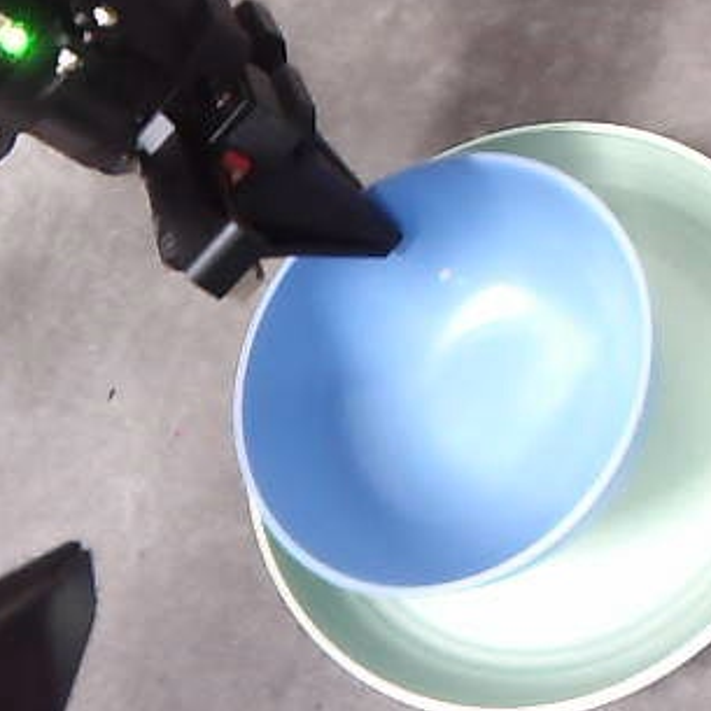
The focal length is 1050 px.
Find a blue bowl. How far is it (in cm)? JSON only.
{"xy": [439, 395], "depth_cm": 36.6}
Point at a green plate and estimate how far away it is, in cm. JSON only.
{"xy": [583, 628], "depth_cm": 32.6}
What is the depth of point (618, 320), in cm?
33.1
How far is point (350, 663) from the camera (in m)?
0.327
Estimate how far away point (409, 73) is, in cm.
44.3
